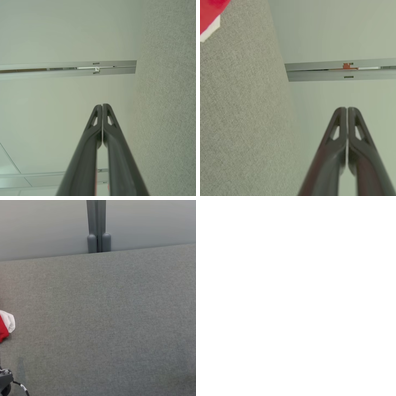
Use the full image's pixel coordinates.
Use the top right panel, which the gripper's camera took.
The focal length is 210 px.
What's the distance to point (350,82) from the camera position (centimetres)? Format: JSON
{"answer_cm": 75.2}
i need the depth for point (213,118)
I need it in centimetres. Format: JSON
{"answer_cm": 22.3}
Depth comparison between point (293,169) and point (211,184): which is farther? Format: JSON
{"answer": "point (293,169)"}
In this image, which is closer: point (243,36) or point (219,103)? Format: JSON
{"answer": "point (219,103)"}
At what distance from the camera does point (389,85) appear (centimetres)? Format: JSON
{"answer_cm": 71.6}
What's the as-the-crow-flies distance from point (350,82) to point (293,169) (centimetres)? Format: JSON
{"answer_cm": 43.2}
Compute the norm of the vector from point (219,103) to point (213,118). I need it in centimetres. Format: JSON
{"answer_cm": 1.8}
